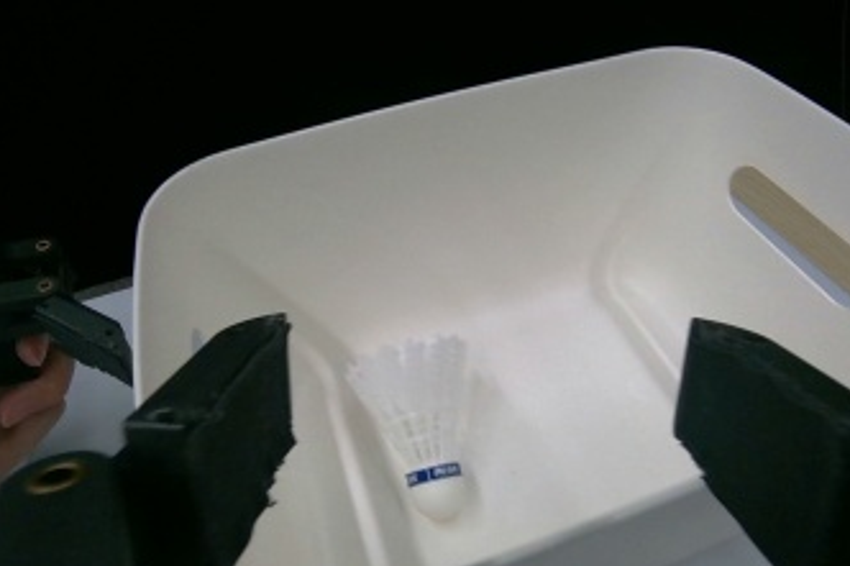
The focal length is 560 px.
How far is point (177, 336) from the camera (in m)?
0.191
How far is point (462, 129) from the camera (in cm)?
24.9
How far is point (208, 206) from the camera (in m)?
0.225
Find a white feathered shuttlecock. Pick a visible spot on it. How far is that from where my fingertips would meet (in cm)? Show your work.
Where the fingertips would meet: at (472, 349), depth ≈ 11.2 cm
White feathered shuttlecock: at (426, 418), depth ≈ 28.9 cm
Ahead = object depth - fingertip depth = 28.9 - 11.2 = 17.7 cm
Right of the fingertips ≈ -1.0 cm
Down from the fingertips ≈ 4.9 cm
Straight-line distance = √(ahead² + right² + down²) = √(17.7² + (-1.0)² + 4.9²) = 18.4 cm
